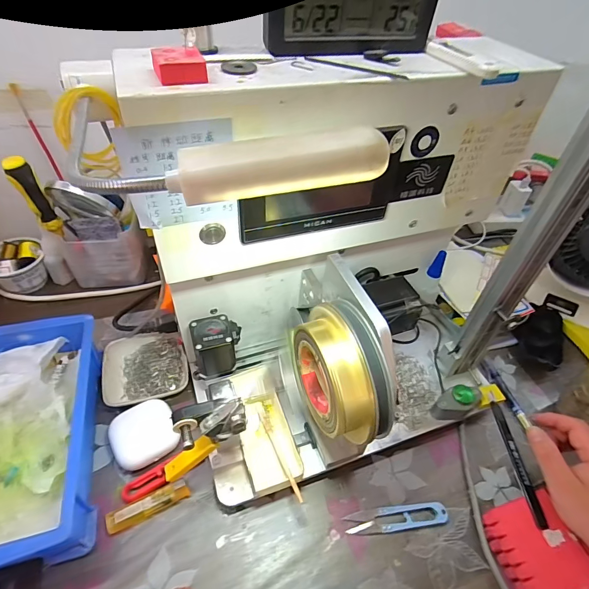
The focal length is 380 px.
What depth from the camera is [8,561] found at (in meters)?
0.28

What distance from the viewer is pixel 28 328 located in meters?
0.44

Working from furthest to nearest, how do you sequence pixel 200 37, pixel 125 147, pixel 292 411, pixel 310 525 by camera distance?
pixel 292 411 > pixel 310 525 > pixel 200 37 > pixel 125 147

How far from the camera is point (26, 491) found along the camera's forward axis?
1.175ft

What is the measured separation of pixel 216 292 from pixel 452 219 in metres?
0.26

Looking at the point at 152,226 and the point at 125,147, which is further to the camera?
the point at 152,226

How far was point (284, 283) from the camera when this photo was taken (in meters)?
0.43

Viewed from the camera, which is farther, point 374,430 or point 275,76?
point 374,430

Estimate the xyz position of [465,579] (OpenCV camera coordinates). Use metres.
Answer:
(0.160, 0.266, 0.352)

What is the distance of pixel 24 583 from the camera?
1.083ft

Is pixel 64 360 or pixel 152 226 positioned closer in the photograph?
pixel 152 226

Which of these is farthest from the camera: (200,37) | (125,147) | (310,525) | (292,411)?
(292,411)

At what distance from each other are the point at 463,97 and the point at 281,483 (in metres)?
0.39

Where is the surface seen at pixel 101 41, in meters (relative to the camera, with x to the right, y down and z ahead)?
(-0.231, -0.303, 0.451)

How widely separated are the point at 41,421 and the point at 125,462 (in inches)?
3.81

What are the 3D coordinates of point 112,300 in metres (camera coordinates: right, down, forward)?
(-0.280, 0.010, 0.581)

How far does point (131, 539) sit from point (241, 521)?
105 millimetres

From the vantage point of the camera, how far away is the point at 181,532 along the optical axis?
0.37 meters

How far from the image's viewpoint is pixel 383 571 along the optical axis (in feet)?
1.16

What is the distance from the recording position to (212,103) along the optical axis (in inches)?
9.37

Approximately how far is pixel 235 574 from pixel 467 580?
0.709 ft

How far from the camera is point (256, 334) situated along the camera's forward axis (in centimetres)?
47.6

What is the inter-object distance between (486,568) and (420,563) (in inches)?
2.39
